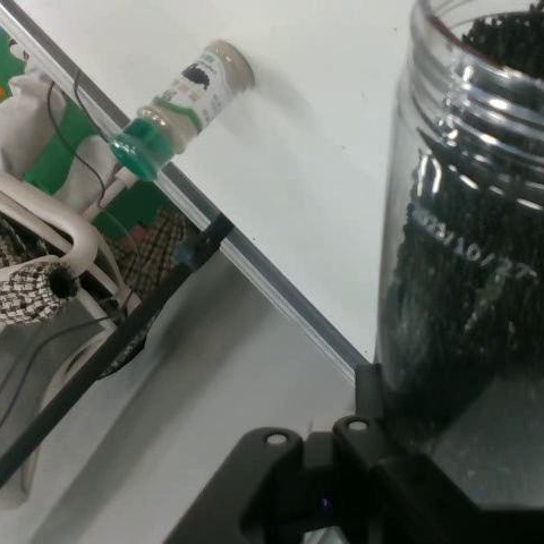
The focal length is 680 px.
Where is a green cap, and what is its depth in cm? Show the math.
Pixel: (142, 147)
Opposite edges: (125, 166), (161, 130)
Size in the image = √((161 − 125)² + (166 − 130)²) = 51 px
True size ≈ 3.3 cm
Distance = focal length × true size / size in the image = 680 × 3.3 / 51 = 44.0 cm
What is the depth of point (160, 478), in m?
1.51
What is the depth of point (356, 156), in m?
0.48
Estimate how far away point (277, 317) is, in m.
1.74
